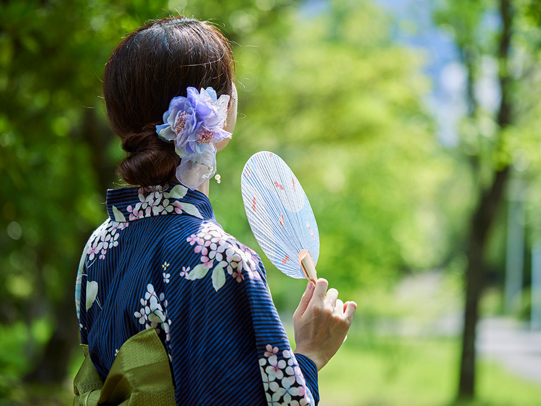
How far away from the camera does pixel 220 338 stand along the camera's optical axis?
3.65 ft

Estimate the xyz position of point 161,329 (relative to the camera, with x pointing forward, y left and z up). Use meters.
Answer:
(1.17, 0.20, -0.23)

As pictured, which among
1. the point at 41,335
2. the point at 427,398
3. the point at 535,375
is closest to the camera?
the point at 427,398

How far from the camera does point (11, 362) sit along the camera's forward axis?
135 inches

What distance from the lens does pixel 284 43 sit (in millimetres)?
10831

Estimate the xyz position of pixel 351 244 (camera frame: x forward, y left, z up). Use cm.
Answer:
(1199, -154, -79)

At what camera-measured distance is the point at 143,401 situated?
1.13 metres

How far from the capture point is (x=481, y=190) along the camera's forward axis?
7.54 metres

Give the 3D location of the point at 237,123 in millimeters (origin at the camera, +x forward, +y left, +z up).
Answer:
(10232, 525, 1281)

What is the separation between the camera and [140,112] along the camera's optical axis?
126 cm

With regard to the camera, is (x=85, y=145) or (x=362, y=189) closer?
(x=85, y=145)

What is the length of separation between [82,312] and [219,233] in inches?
18.6

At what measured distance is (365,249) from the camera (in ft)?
39.2

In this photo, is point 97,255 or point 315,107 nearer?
point 97,255

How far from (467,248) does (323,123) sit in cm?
301

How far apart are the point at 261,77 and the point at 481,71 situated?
3485mm

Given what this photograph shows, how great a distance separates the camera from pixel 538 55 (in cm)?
496

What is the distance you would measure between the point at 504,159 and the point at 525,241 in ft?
78.6

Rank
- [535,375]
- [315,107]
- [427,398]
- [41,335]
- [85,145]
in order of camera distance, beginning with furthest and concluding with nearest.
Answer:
1. [41,335]
2. [535,375]
3. [315,107]
4. [427,398]
5. [85,145]

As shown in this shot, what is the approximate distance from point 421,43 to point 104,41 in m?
8.43

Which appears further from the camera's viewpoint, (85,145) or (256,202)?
(85,145)

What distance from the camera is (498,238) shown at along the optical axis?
2891 cm

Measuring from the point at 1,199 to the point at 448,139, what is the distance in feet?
19.0
